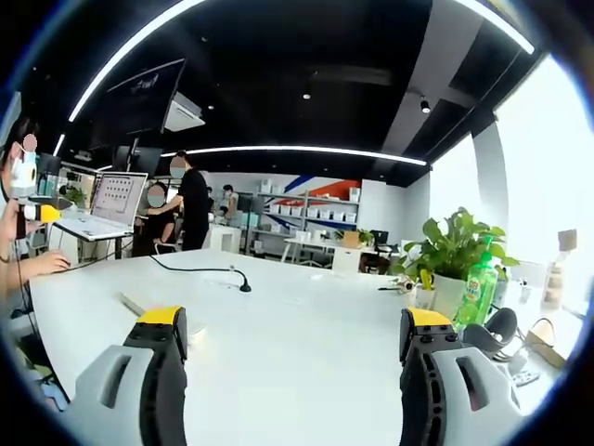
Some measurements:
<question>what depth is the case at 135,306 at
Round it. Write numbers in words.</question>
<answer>Thirty-one centimetres.</answer>
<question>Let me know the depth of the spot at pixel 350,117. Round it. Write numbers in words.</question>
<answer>Two hundred ninety-three centimetres.</answer>
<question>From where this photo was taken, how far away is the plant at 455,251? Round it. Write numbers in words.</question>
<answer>Forty-five centimetres.</answer>
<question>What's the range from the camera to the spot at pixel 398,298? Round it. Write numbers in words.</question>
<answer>Sixty-four centimetres.</answer>
